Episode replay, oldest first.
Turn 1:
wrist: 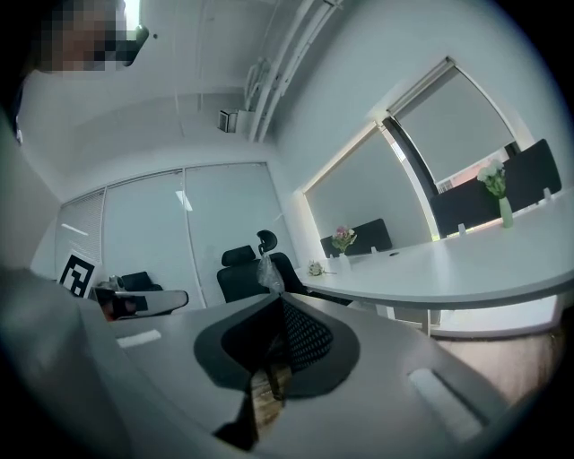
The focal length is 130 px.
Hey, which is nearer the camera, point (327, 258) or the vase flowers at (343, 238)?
vase flowers at (343, 238)

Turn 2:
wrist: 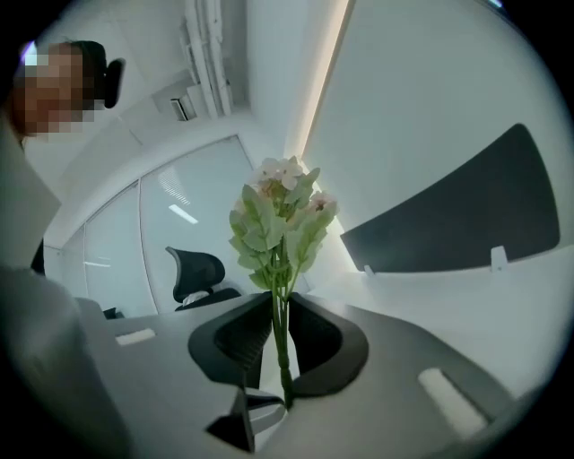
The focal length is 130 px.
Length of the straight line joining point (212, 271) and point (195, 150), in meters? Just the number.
1.23

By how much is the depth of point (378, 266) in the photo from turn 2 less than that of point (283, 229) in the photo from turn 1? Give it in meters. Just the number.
1.18

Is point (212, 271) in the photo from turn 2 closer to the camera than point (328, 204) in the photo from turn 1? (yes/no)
Yes.

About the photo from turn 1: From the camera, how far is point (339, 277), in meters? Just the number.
0.74

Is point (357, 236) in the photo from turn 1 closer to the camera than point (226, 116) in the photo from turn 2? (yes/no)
Yes.

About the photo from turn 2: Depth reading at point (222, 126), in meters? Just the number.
1.18

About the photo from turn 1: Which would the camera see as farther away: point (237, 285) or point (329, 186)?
point (329, 186)

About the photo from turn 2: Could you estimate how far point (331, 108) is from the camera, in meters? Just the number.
0.55

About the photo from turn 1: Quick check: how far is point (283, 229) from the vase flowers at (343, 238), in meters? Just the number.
0.96

